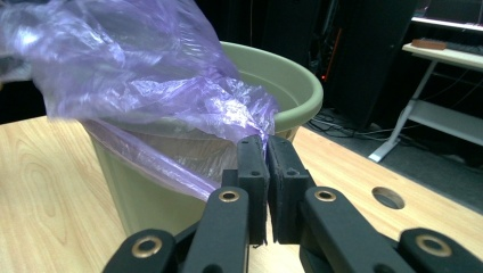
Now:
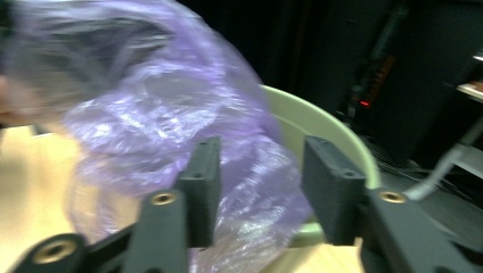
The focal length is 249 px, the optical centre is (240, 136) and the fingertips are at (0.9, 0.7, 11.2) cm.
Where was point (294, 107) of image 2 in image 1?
[255, 58]
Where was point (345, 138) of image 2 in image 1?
[303, 75]
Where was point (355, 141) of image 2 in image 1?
[311, 77]
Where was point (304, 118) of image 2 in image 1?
[265, 68]
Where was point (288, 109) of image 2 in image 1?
[249, 62]
